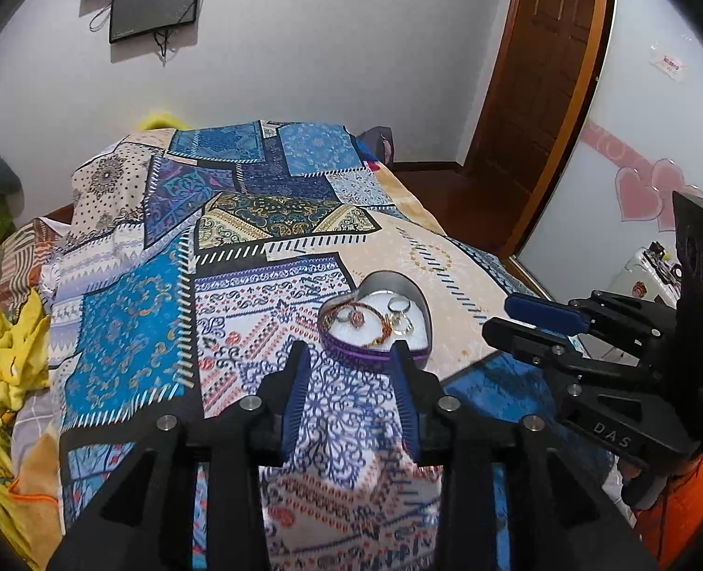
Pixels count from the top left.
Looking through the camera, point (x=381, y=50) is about 1177 millimetres away.
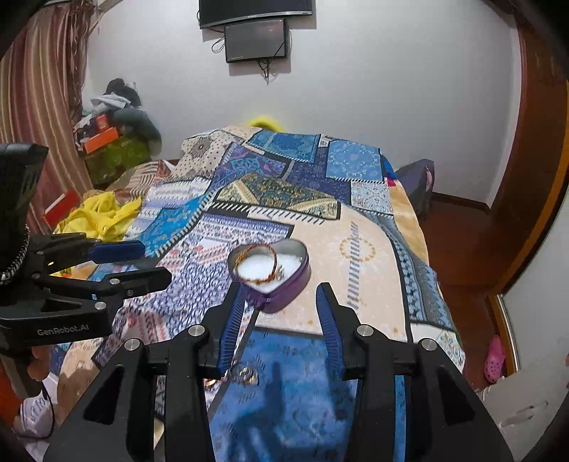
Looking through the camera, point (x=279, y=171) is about 684 millimetres away.
